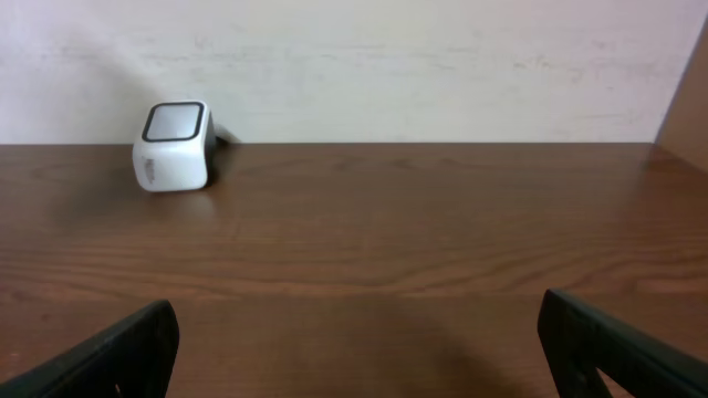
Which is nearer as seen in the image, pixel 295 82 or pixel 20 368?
pixel 20 368

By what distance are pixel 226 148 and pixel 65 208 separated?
0.766 feet

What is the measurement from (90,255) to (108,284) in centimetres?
5.7

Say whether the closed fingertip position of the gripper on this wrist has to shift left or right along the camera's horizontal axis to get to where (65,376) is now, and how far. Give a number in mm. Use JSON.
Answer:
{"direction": "left", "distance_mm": 49}

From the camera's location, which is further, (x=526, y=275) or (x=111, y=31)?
(x=111, y=31)

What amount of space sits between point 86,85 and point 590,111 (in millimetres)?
816

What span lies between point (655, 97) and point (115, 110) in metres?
0.885

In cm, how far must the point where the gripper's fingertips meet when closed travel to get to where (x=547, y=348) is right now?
5.1

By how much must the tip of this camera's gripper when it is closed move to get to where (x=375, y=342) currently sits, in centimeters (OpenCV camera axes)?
(2.0, 7.8, 18.4)

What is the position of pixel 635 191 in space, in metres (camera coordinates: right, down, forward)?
(0.384, -0.008, 0.479)

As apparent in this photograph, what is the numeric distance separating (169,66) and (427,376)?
0.550 meters

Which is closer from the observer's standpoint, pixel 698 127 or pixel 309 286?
pixel 309 286

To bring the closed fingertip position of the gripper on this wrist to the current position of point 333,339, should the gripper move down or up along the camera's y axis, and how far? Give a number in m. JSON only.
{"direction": "down", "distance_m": 0.077}

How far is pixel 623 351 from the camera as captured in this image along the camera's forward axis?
65mm

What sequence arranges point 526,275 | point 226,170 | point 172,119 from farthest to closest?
1. point 226,170
2. point 172,119
3. point 526,275

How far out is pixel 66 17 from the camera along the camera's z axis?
1.670 feet

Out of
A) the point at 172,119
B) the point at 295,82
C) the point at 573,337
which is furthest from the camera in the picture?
the point at 295,82

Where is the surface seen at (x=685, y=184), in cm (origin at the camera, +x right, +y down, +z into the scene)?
(46.9, -1.9, 49.8)

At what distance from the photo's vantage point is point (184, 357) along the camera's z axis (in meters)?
0.267

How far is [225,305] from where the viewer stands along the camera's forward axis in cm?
31.0

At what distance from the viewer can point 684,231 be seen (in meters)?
0.404

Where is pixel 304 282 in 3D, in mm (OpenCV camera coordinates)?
(-43, 79, 334)

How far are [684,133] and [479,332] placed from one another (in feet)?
1.826

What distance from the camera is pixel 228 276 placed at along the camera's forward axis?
0.339 m

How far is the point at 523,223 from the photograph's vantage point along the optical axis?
41.5 centimetres

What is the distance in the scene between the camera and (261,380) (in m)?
0.252

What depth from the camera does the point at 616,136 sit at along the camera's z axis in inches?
24.40
